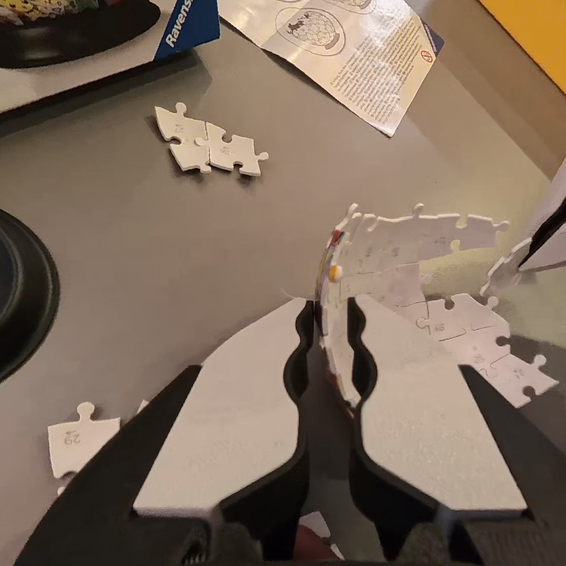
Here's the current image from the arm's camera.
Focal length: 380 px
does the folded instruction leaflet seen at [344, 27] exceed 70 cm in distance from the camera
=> no
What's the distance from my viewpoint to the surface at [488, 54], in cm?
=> It's about 36.0 cm away.
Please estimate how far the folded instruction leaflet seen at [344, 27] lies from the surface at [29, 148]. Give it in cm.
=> 23.1 cm
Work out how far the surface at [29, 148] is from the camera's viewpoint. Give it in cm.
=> The surface at [29, 148] sits about 20.1 cm away.
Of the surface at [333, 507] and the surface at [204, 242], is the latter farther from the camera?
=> yes
